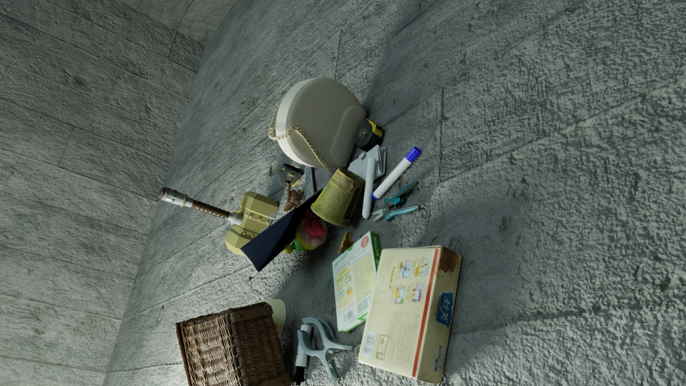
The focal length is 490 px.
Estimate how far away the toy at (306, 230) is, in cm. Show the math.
Endpoints: (310, 208), (285, 252)
Actual span ≈ 12.4 cm
Span in the image = √((310 - 285)² + (252 - 208)²) = 51 px
Distance = focal length · actual span / span in the image = 490 · 12.4 / 51 = 119.1 cm
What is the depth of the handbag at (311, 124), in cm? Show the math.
Endpoints: (332, 79), (302, 164)
Actual span ≈ 21.8 cm
Span in the image = √((332 - 302)² + (164 - 79)²) = 90 px
Distance = focal length · actual span / span in the image = 490 · 21.8 / 90 = 118.7 cm
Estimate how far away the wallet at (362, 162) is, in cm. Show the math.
Endpoints: (347, 167), (385, 167)
Actual span ≈ 8.7 cm
Span in the image = 385 - 347 = 38 px
Distance = focal length · actual span / span in the image = 490 · 8.7 / 38 = 112.2 cm
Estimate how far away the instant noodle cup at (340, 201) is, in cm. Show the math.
Endpoints: (352, 172), (327, 222)
Actual span ≈ 12.4 cm
Span in the image = √((352 - 327)² + (222 - 172)²) = 56 px
Distance = focal length · actual span / span in the image = 490 · 12.4 / 56 = 108.5 cm
